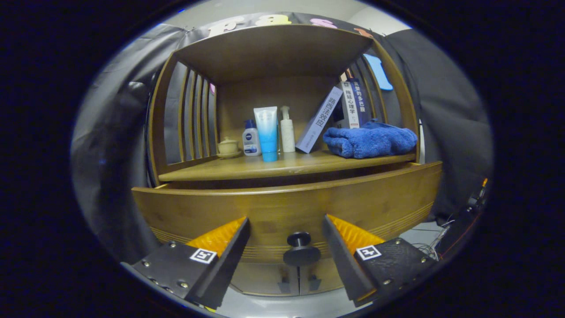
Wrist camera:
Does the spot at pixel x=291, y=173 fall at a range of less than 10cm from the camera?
No
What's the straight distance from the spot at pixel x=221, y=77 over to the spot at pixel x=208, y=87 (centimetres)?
Roughly 7.7cm
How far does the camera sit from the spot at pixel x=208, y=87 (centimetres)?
Roughly 40.3cm
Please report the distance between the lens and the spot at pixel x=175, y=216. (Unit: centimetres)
Roughly 15.2cm
